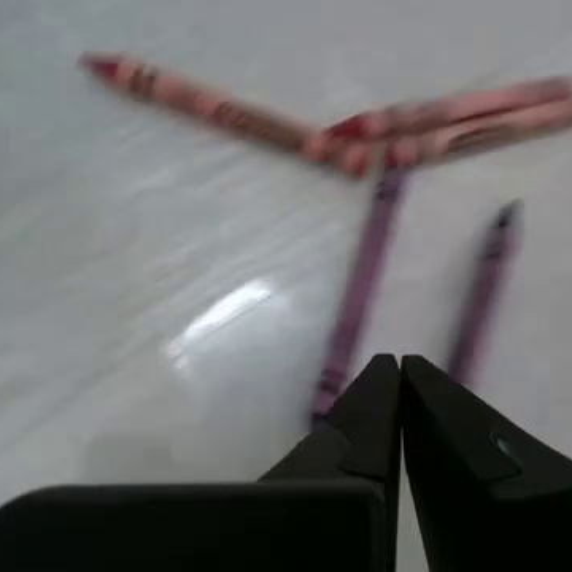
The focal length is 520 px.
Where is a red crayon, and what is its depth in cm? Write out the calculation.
Location: (135, 78)
Endpoints: (81, 57), (369, 163)
Apparent span = √((369 − 81)² + (163 − 57)²) = 307 px
Real span ≈ 9.6 cm
Distance from the camera = focal length × real span ÷ apparent span = 520 × 9.6 ÷ 307 = 16.3 cm
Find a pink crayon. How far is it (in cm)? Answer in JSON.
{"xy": [407, 118], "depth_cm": 17.4}
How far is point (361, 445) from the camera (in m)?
0.068
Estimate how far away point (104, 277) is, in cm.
15.0
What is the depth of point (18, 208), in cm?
14.9
